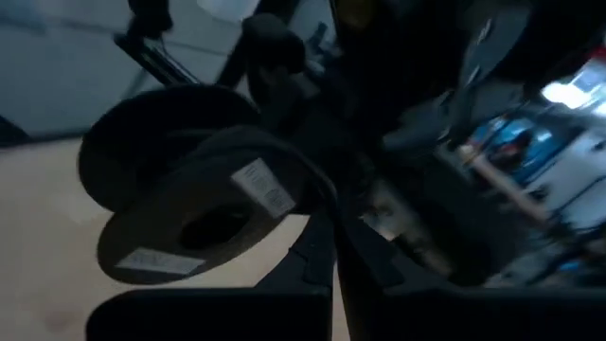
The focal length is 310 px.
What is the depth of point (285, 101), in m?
0.154
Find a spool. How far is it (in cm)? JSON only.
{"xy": [137, 140], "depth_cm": 9.5}
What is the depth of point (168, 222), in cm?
9.2
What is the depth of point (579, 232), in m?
3.153
